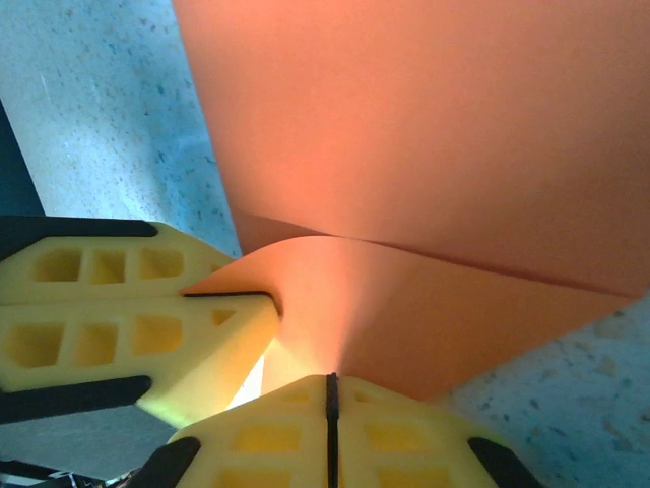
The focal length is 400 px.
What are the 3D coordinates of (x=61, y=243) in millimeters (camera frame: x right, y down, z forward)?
(-65, -1, 97)

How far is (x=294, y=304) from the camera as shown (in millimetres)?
103

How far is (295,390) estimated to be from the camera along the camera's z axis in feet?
0.26

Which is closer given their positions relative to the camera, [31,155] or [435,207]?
[435,207]

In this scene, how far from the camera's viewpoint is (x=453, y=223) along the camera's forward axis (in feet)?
0.20

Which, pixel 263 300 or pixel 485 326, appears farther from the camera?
pixel 263 300

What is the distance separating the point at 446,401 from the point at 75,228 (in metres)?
0.10

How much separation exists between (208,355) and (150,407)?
1.5cm

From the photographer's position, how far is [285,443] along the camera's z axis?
6.8 centimetres

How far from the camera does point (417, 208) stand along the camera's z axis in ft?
0.22

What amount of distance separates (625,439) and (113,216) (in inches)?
10.13

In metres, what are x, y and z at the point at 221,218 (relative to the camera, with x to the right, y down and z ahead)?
(-0.033, -0.009, 0.125)

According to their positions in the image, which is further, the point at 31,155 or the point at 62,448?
the point at 31,155

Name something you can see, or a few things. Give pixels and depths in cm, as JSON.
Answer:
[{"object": "paper", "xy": [427, 153], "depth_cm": 6.1}]

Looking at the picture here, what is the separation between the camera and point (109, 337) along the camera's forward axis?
0.09 metres

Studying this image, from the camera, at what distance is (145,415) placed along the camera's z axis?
8.1 centimetres

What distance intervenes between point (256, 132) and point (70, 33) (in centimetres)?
15.3

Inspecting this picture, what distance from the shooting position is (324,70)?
7.1 centimetres
